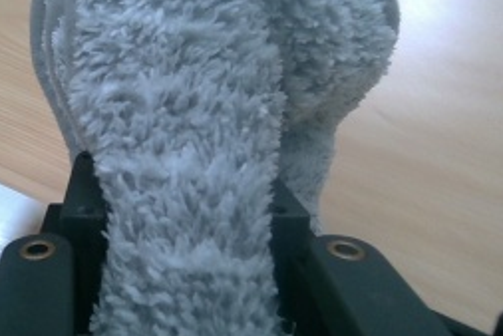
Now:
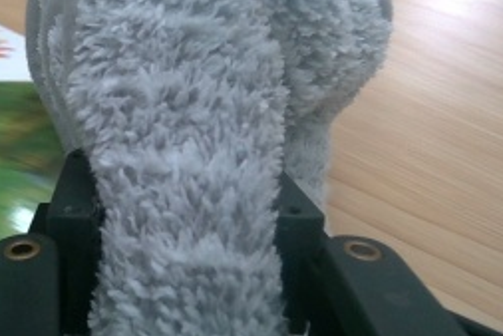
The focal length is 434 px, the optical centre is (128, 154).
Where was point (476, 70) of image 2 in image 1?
hidden
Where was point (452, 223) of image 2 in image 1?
hidden
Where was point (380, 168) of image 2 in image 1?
hidden
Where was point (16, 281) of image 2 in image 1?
on the gripper
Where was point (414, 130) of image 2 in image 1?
hidden
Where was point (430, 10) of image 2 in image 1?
hidden
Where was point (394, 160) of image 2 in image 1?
hidden
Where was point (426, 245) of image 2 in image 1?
hidden
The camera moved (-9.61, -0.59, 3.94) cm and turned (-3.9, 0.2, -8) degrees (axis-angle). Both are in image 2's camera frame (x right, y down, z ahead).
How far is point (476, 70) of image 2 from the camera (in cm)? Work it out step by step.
Match in image 1: hidden, so can't triangulate
Depth ≈ 18.0 cm
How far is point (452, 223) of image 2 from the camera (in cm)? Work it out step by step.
Match in image 1: hidden, so can't triangulate
Depth ≈ 13.9 cm
